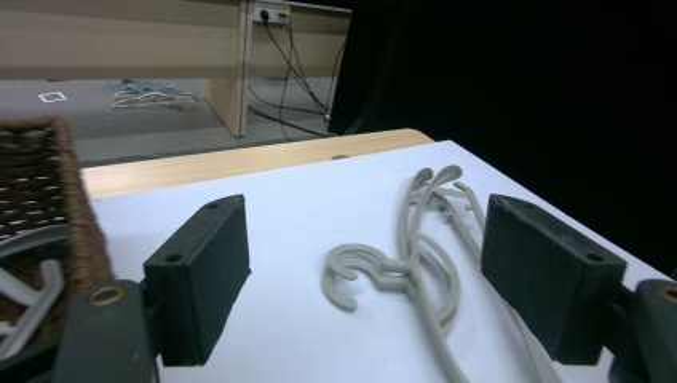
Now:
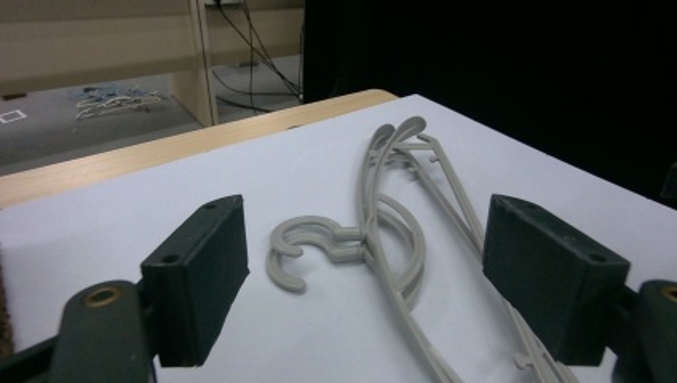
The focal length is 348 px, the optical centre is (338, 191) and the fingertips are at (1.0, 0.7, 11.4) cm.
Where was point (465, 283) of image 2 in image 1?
[491, 324]
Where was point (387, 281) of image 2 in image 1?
[426, 310]
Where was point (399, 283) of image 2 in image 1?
[437, 316]
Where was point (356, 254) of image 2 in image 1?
[399, 284]
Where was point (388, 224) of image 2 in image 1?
[427, 261]
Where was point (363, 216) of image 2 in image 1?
[406, 250]
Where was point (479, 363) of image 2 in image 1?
out of view
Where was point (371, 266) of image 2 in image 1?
[411, 296]
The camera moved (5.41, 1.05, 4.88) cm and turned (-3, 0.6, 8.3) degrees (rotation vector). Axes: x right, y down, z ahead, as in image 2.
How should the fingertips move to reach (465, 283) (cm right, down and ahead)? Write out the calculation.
Match in image 1: (491, 324)
Lens distortion: small
With the camera's turn undone = (491, 324) rotated by (3, -0.6, -8.3) degrees = (500, 280)
Parallax in x = 500 − 465 = 35 px
Pixels from centre = 500 − 338 = 162 px
Depth = (focal length × move right − pixels from centre × move ahead) ÷ parallax = (348 × 5.41 − 162 × 4.88) ÷ 35 = (1882.68 − 790.56) ÷ 35 = 1092.12 ÷ 35 = 31.2 cm
Right of the camera = (x − centre x) × depth ÷ focal length = (465 − 338) × 31.2 ÷ 348 = 11.4 cm
Down from the camera = (y − centre y) × depth ÷ focal length = (283 − 191) × 31.2 ÷ 348 = 8.2 cm
Offset = (right, down, depth) − fingertips = (11.4, 8.2, 31.2) − (1.0, 0.7, 11.4) = (10.4, 7.5, 19.8) cm
Is that point where the fingertips would close? no
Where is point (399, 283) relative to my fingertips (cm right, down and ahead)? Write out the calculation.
Match in image 1: (437, 316)
Lens distortion: small
With the camera's turn undone = (437, 316) rotated by (3, -0.6, -8.3) degrees = (447, 281)
Parallax in x = 447 − 399 = 48 px
Pixels from centre = 447 − 338 = 109 px
Depth = (focal length × move right − pixels from centre × move ahead) ÷ parallax = (348 × 5.41 − 109 × 4.88) ÷ 48 = (1882.68 − 531.92) ÷ 48 = 1350.76 ÷ 48 = 28.1 cm
Right of the camera = (x − centre x) × depth ÷ focal length = (399 − 338) × 28.1 ÷ 348 = 4.9 cm
Down from the camera = (y − centre y) × depth ÷ focal length = (283 − 191) × 28.1 ÷ 348 = 7.4 cm
Offset = (right, down, depth) − fingertips = (4.9, 7.4, 28.1) − (1.0, 0.7, 11.4) = (3.9, 6.7, 16.7) cm
Is that point where the fingertips would close? no
